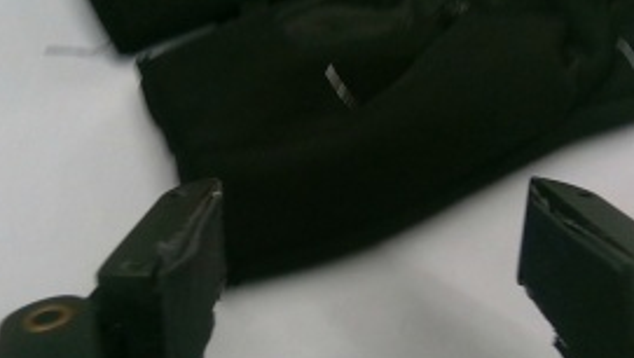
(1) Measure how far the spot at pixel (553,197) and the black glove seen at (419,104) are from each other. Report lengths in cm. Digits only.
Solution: 6.2
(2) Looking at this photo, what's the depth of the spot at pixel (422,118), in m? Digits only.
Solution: 0.139
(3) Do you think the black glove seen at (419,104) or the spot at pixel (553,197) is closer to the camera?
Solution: spot at pixel (553,197)
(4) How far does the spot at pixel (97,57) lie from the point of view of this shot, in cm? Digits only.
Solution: 18.5
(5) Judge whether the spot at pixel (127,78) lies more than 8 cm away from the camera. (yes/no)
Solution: Yes
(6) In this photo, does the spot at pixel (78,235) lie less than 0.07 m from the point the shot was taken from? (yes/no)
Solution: No
